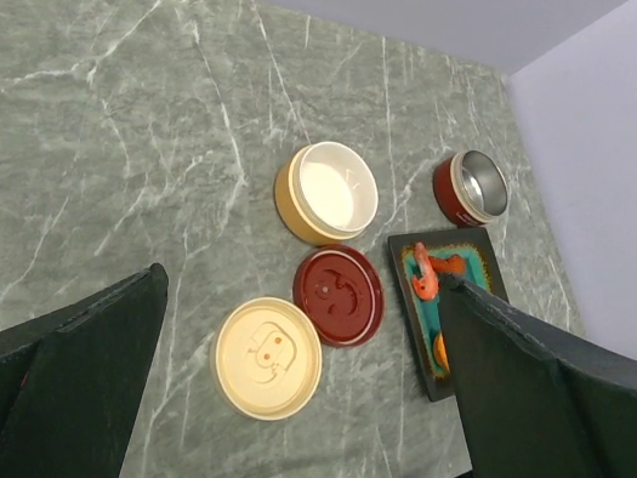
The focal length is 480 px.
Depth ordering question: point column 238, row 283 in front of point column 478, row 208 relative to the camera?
yes
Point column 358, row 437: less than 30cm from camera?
no
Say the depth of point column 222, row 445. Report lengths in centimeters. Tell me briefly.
Point column 222, row 445 sits 44cm from the camera.
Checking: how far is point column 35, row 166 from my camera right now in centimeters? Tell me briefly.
Point column 35, row 166 sits 41cm from the camera.
